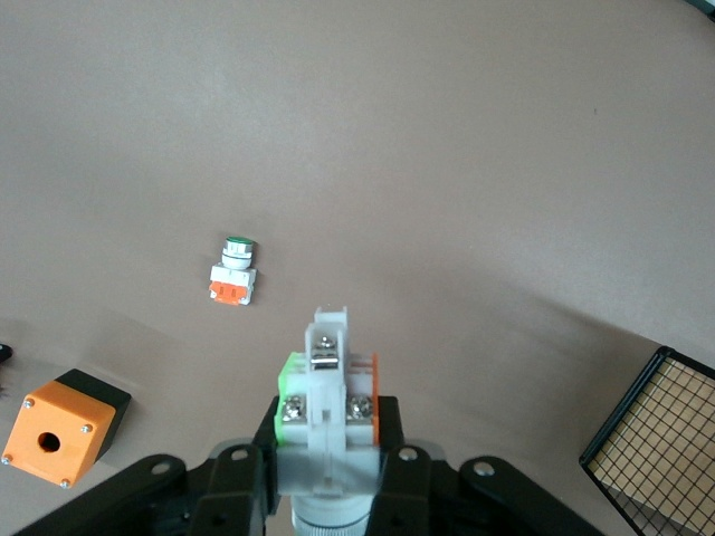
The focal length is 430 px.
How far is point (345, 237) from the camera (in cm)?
43.3
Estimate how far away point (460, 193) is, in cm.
42.5
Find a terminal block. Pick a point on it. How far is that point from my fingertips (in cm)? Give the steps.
Where the fingertips would meet: at (333, 436), depth ≈ 16.4 cm
Terminal block: at (326, 421), depth ≈ 12.9 cm
Ahead = object depth - fingertip depth = 12.9 - 16.4 = -3.5 cm
Right of the fingertips ≈ 0.0 cm
Down from the fingertips ≈ -1.8 cm
Straight-line distance = √(ahead² + right² + down²) = √((-3.5)² + 0.0² + (-1.8)²) = 3.9 cm
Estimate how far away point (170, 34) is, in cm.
40.0
